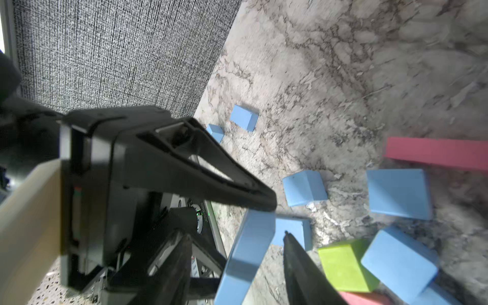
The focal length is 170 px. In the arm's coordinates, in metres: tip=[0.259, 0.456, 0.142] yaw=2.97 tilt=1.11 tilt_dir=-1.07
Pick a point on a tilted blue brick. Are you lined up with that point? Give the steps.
Tilted blue brick: at (246, 253)
Spot straight below the gripper: (339, 229)
Offset right in the image: about 0.008 m, after correcting for the viewing angle (in raw pixels, the point is left of the landing spot)
Offset up in the image: about -0.002 m
Image right, in the arm's axes = (cos(yaw), sin(yaw)) = (cos(2.97), sin(2.97)) = (-0.985, 0.171)
Image up, in the arm's axes = (-sin(yaw), cos(yaw)) = (-0.171, -0.985)
Move = offset right * image right + offset up * image up = 0.008 * (-0.985, 0.171) + (-0.002) * (-0.171, -0.985) = (-0.008, 0.003) m
New position = tip + move = (0.259, 0.456) + (-0.008, 0.003) = (0.251, 0.459) m
Distance to move = sqrt((-0.008)^2 + 0.003^2) = 0.009 m
Lined up (within 0.02 m)? 0.009 < 0.02, so yes
